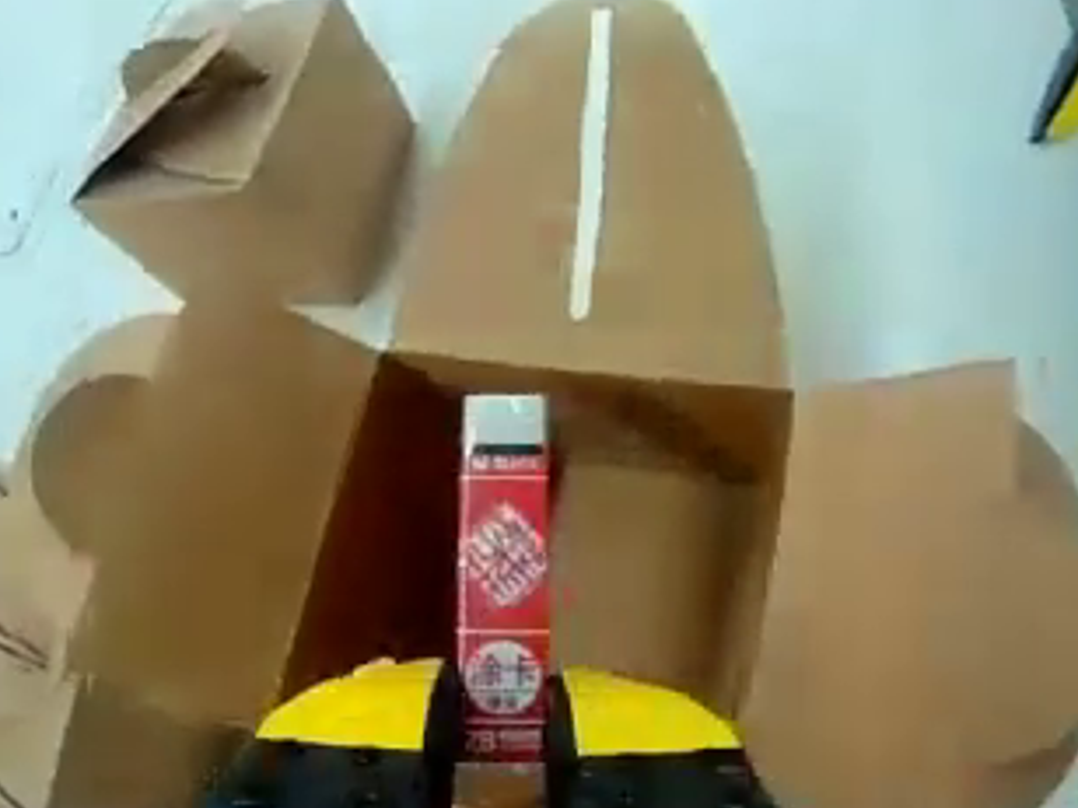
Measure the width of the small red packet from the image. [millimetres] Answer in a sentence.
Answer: A gripper closing on the small red packet needs an opening of about 15 millimetres.
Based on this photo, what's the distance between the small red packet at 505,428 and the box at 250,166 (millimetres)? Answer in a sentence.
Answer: The distance separating the small red packet at 505,428 and the box at 250,166 is roughly 140 millimetres.
